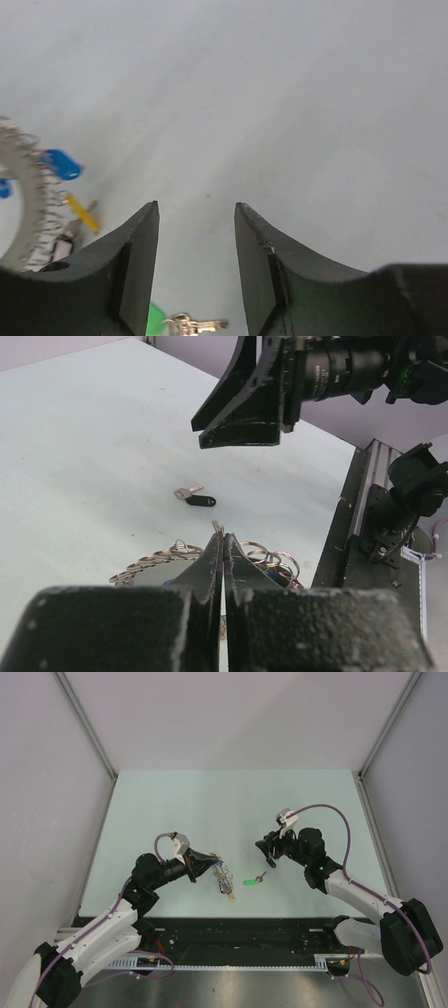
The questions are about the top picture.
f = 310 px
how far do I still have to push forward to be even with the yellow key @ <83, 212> Approximately 9 cm.
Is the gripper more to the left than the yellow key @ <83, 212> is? Nope.
